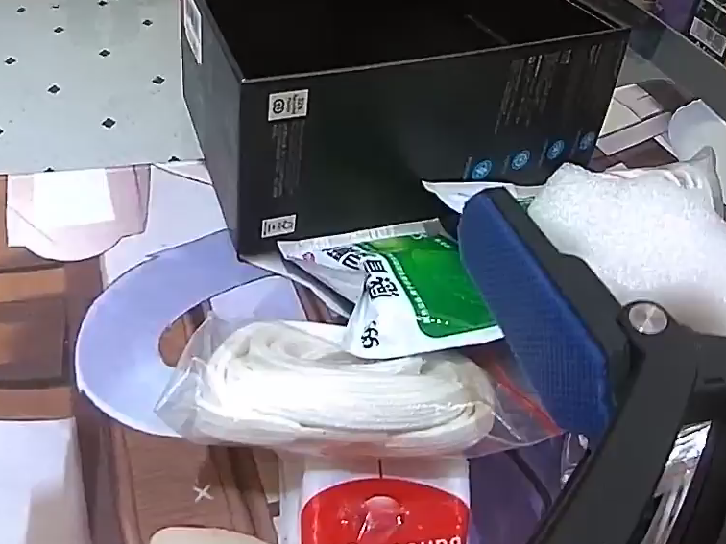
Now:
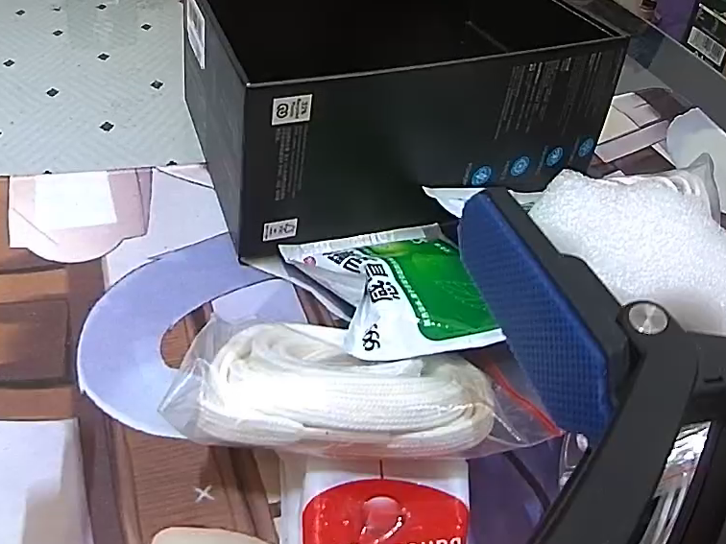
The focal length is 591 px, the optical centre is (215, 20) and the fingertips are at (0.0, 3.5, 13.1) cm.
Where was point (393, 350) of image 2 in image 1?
[392, 348]
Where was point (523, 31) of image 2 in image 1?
[523, 23]
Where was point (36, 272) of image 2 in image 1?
[35, 271]
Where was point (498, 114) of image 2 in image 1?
[498, 108]
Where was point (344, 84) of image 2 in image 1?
[340, 79]
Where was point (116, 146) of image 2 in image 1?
[117, 142]
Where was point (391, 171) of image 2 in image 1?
[390, 166]
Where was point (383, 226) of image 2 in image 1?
[382, 222]
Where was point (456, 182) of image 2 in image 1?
[456, 177]
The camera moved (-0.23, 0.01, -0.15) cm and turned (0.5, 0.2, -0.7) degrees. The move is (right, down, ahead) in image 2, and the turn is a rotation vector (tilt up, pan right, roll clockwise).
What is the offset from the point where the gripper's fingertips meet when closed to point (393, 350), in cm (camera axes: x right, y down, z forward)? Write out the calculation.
Same point in image 1: (392, 348)
Lens distortion: too large to triangulate
Estimated depth ≈ 13.9 cm
Right of the camera ≈ 4.9 cm
Down from the camera ≈ 9.1 cm
From the fingertips = (right, down, depth) − fingertips = (4.9, 9.1, 13.9) − (0.0, 3.5, 13.1) = (4.9, 5.6, 0.8) cm
Between the fingers? no
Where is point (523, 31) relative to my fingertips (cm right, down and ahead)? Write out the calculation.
Same point in image 1: (523, 23)
Lens distortion: too large to triangulate
Estimated depth ≈ 27.1 cm
Right of the camera ≈ 15.7 cm
Down from the camera ≈ 0.5 cm
From the fingertips = (right, down, depth) − fingertips = (15.7, 0.5, 27.1) − (0.0, 3.5, 13.1) = (15.7, -3.0, 14.0) cm
Between the fingers? no
